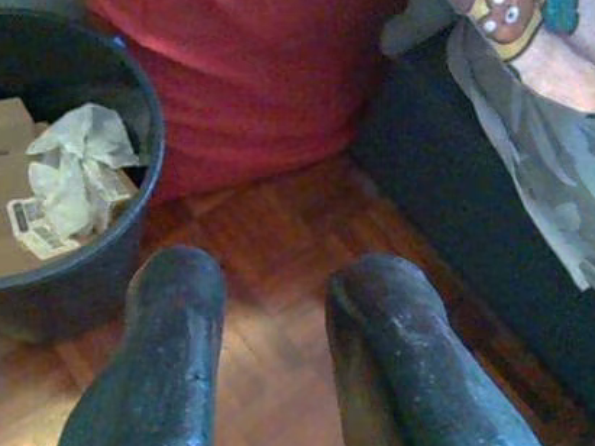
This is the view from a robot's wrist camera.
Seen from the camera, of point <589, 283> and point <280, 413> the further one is point <280, 413>.
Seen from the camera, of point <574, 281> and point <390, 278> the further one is point <574, 281>.
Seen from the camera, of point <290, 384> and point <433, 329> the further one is point <290, 384>.
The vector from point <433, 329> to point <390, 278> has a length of 1.5 cm.
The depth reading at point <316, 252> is 76.4 cm.
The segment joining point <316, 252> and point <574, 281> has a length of 29.9 cm.
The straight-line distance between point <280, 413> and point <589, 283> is 35.0 cm.
